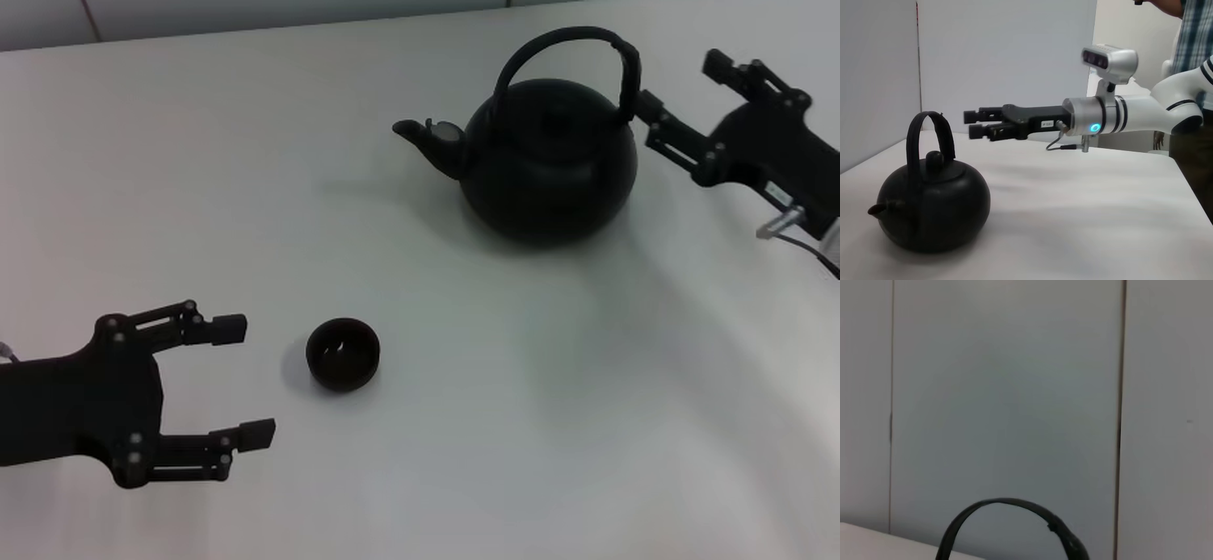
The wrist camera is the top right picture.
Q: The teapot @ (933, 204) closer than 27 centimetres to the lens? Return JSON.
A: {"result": false}
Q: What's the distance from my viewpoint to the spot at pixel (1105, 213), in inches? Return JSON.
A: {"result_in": 20.7}
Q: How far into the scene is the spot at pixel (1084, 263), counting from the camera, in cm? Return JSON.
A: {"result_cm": 41.1}
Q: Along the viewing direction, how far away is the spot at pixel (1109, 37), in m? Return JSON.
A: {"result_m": 2.455}
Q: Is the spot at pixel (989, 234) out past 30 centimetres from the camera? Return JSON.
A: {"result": true}
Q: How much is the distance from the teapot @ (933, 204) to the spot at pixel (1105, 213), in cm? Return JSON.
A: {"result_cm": 26.3}
